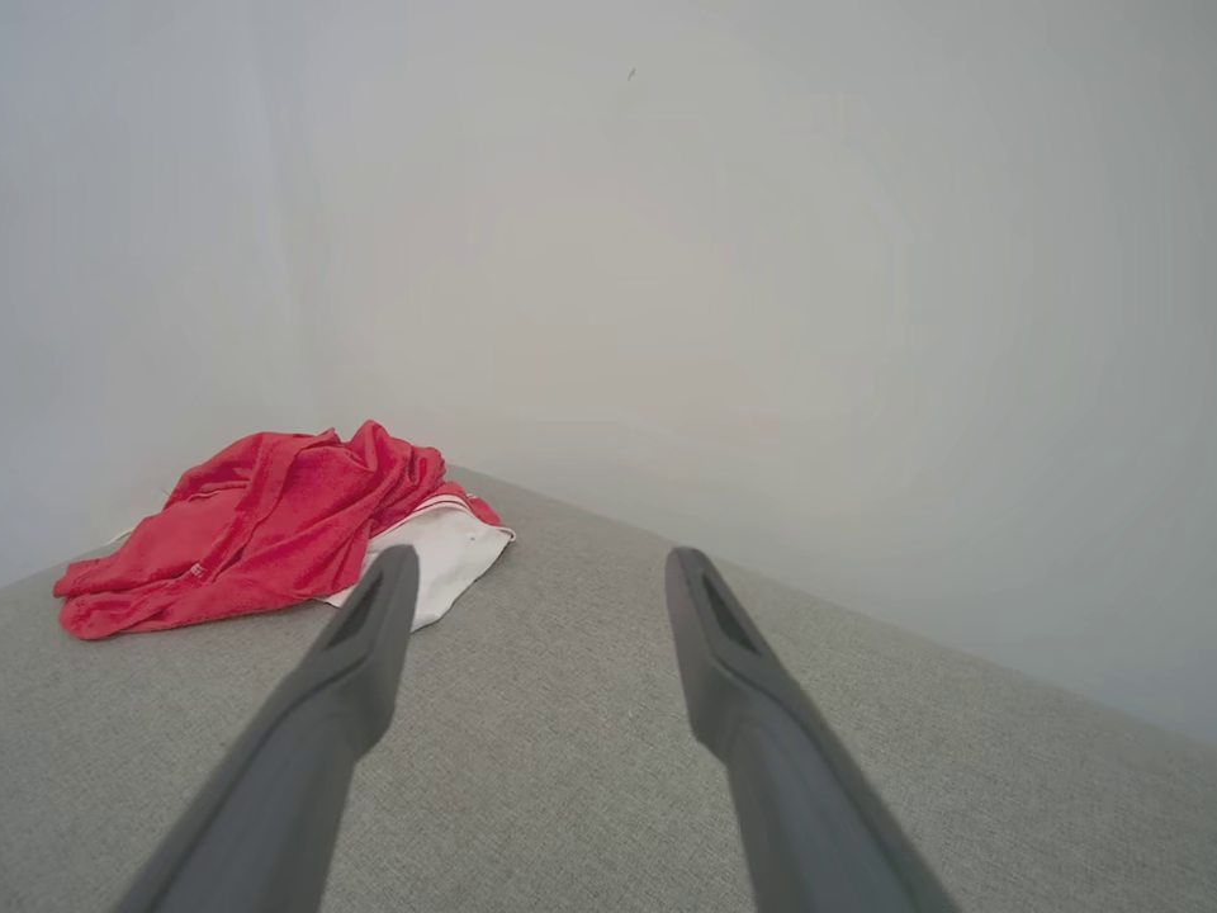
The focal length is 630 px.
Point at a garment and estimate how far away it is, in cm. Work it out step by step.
Location: (251, 547)
Edges: (65, 572), (443, 477)
Span in the image = sqrt((443 - 65)**2 + (572 - 477)**2) = 390 px
Actual span ~ 26.6 cm
Depth = focal length * actual span / span in the image = 630 * 26.6 / 390 = 43.0 cm
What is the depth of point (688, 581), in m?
0.098
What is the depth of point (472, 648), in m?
0.353
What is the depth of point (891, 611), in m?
0.562
